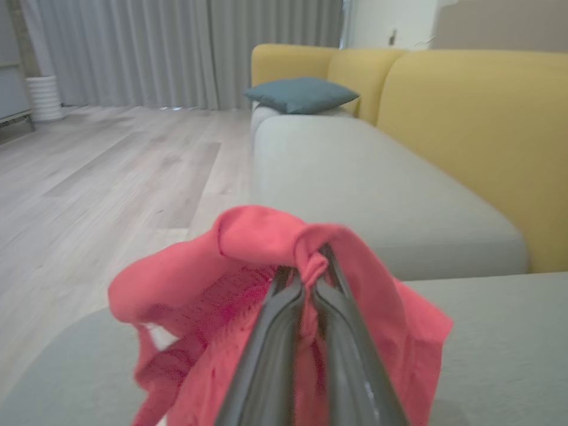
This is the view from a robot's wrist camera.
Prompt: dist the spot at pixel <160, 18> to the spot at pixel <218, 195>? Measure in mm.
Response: 2613 mm.

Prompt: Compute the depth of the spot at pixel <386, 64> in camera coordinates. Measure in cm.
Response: 140.6 cm.

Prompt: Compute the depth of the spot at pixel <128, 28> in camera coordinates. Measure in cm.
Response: 302.9 cm.

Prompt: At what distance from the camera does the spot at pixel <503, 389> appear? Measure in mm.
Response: 228 mm.

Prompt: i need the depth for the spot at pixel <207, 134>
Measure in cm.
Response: 241.6 cm.

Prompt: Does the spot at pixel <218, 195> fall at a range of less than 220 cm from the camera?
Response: Yep.

